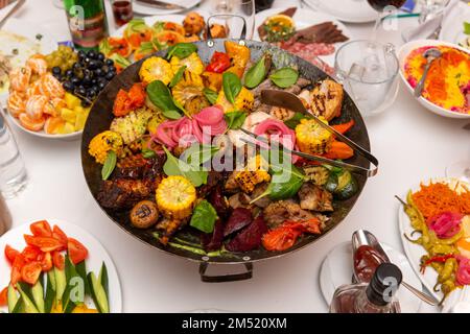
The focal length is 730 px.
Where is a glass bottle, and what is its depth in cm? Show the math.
Position in the image: (370, 293)
Edge pixels: (330, 310), (401, 279)
Apparent span = sqrt((401 - 330)**2 + (310 - 279)**2) = 77 px
Real span ~ 9.1 cm
Distance from the camera = focal length * real span / apparent span = 730 * 9.1 / 77 = 86.3 cm
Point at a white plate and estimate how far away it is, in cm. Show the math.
Position in the image: (345, 271)
Edge pixels: (322, 265), (420, 286)
Apparent span = sqrt((420 - 322)**2 + (286 - 265)**2) = 100 px
Real span ~ 14.7 cm
Distance from the camera = focal length * real span / apparent span = 730 * 14.7 / 100 = 107.3 cm
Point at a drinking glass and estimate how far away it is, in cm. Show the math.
Position in the image: (368, 74)
Edge pixels: (355, 41), (382, 110)
Apparent span = sqrt((382 - 355)**2 + (110 - 41)**2) = 74 px
Real span ~ 12.9 cm
Distance from the camera = focal length * real span / apparent span = 730 * 12.9 / 74 = 127.3 cm
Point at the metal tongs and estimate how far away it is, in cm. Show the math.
Position in the image: (301, 109)
Edge pixels: (261, 96), (375, 174)
Apparent span = sqrt((375 - 261)**2 + (174 - 96)**2) = 138 px
Real span ~ 21.0 cm
Distance from the camera = focal length * real span / apparent span = 730 * 21.0 / 138 = 111.1 cm
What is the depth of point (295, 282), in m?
1.084
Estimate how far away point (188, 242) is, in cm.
99.2
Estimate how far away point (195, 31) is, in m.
1.388
